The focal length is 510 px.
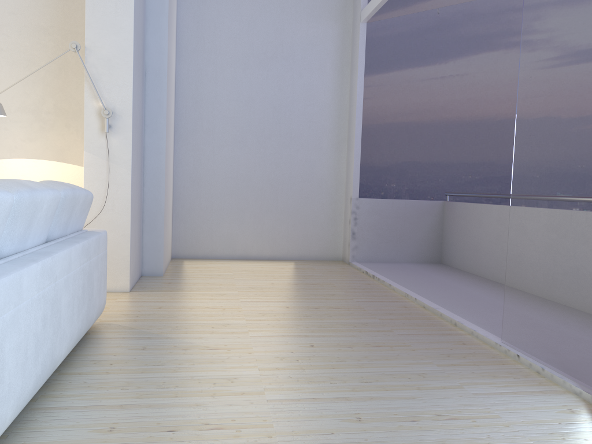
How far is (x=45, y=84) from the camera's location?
4473 mm

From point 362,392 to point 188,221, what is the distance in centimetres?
409

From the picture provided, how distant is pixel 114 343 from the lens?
8.99 ft

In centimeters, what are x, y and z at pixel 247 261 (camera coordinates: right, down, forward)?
(-56, 45, 594)

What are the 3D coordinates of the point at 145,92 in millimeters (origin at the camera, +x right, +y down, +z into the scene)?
(-1355, -1167, 4632)

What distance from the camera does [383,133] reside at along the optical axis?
9485mm

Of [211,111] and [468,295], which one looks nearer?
[468,295]

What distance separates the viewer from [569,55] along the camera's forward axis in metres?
2.41

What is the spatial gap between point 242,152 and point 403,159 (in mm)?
4144

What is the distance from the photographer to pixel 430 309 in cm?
375

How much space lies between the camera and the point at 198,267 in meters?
5.32

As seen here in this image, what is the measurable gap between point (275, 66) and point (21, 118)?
278 cm

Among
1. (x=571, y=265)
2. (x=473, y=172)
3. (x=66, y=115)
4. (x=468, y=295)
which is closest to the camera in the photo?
(x=571, y=265)

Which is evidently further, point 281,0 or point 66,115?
point 281,0

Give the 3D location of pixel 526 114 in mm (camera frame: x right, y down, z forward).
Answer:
(1229, -574, 2728)

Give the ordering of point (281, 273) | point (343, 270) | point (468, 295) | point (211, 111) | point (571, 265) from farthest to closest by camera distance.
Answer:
point (211, 111)
point (343, 270)
point (281, 273)
point (468, 295)
point (571, 265)

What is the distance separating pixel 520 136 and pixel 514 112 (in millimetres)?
5750

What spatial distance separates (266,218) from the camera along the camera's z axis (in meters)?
6.08

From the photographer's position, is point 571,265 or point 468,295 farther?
point 468,295

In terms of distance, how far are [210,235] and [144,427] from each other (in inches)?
166

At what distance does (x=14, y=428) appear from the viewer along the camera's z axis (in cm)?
178

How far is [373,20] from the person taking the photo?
10038mm

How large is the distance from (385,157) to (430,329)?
6.51m
